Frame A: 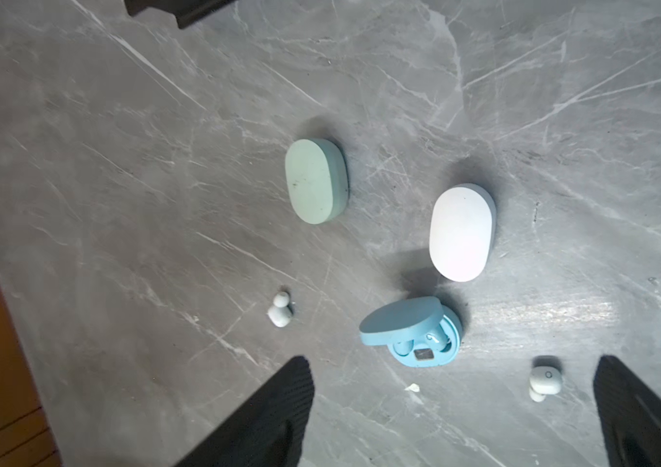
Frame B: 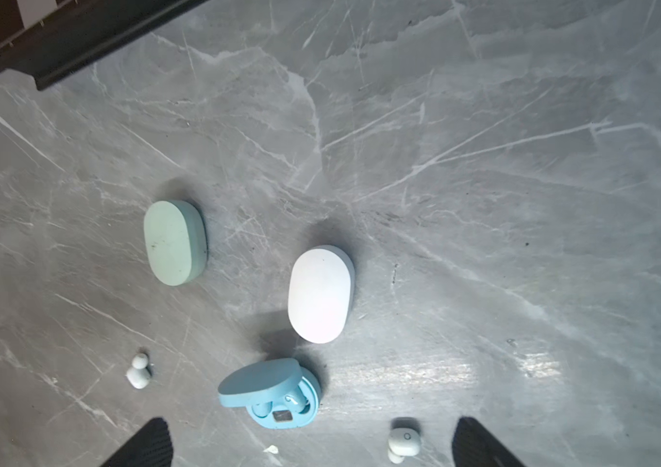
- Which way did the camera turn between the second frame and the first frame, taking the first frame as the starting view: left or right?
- right
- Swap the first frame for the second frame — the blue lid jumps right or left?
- left
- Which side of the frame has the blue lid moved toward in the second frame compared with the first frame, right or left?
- left
